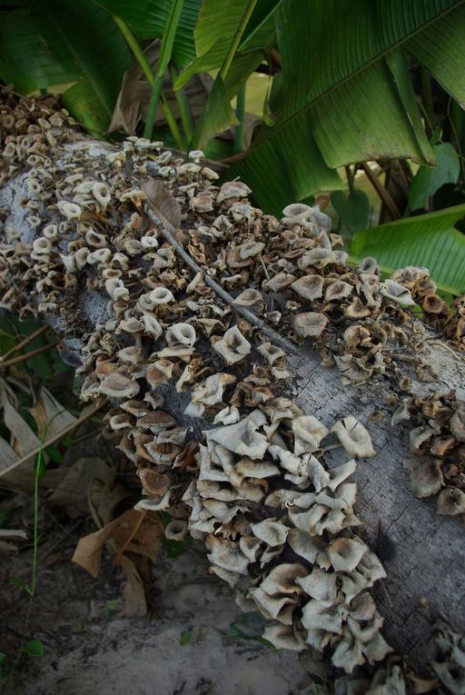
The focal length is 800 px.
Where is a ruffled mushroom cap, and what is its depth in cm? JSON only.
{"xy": [242, 436], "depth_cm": 66.6}
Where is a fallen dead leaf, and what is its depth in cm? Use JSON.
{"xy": [124, 541], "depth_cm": 101.4}
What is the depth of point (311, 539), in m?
0.643
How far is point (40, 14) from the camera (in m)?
1.151
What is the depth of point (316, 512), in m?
0.634
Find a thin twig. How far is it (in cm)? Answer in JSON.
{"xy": [214, 285], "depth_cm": 75.5}
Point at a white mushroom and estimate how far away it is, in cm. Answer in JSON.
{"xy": [353, 437], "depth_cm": 66.6}
